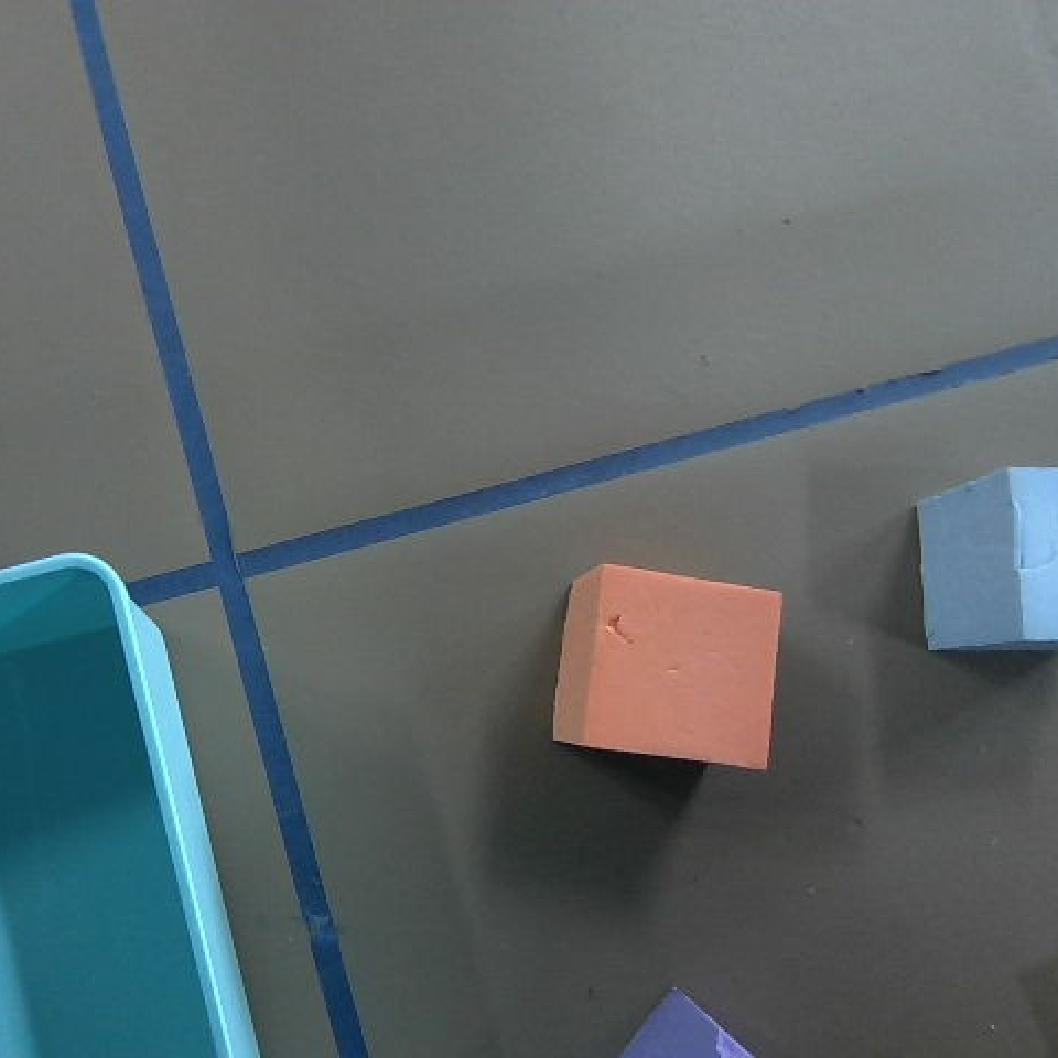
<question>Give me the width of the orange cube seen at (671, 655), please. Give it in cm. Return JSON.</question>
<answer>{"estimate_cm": 7}</answer>
